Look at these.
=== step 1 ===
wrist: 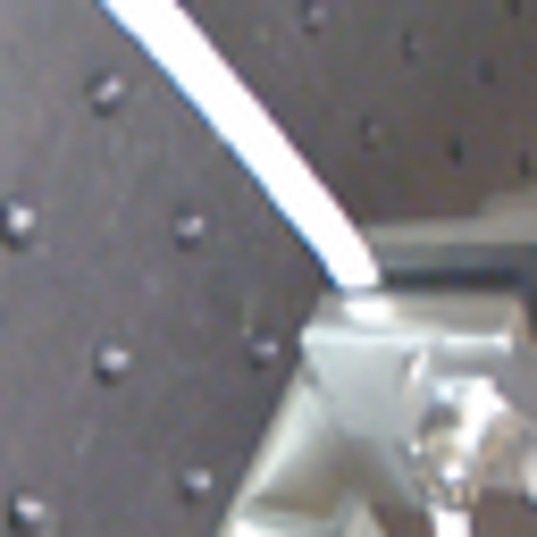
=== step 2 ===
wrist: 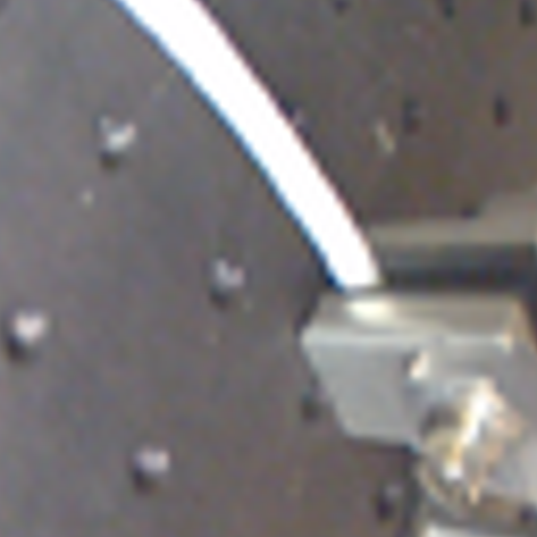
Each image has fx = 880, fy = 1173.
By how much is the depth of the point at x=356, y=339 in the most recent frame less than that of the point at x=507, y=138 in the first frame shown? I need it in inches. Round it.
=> 4 inches
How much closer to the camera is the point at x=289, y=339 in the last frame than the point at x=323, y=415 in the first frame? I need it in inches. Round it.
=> 1 inch
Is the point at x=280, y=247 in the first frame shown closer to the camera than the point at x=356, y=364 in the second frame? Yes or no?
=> no
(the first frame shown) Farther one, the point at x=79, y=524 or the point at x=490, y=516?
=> the point at x=490, y=516
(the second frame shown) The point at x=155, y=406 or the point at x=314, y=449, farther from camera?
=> the point at x=314, y=449
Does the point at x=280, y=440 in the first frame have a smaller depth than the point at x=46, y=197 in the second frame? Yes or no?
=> no
